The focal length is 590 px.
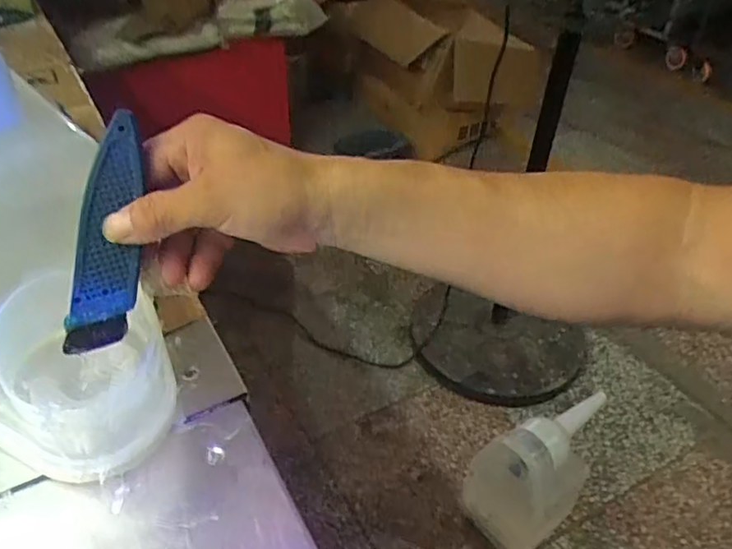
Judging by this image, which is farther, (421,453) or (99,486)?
(421,453)

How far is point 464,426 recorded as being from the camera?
3.932 feet

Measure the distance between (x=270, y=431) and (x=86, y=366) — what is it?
0.928 metres

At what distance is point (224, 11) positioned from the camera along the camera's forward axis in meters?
1.179

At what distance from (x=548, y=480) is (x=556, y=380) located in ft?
1.003

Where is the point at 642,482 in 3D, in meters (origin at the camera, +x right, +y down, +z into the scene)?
(0.520, 0.390, 1.123)

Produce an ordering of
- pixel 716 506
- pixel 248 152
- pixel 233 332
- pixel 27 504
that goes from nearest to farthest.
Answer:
pixel 248 152
pixel 27 504
pixel 716 506
pixel 233 332

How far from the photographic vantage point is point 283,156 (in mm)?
322

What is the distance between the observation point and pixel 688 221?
0.332m

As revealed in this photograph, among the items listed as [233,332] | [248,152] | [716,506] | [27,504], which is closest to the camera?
[248,152]

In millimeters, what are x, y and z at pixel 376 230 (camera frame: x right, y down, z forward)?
(6, -25, 339)

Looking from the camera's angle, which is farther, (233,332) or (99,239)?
(233,332)

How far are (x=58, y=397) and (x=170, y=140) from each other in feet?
0.568

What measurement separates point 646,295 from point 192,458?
0.973ft

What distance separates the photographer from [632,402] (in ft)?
4.043

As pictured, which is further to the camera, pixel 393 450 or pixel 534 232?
pixel 393 450

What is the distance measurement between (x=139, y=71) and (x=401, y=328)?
819 millimetres

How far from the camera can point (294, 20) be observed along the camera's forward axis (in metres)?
1.295

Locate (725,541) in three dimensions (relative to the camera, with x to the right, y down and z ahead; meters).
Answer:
(0.627, 0.465, 1.042)

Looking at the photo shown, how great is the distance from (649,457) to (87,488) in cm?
110.2

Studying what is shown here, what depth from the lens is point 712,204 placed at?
1.082 ft

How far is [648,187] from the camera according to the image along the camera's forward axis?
342 millimetres

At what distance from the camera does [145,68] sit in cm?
130.9
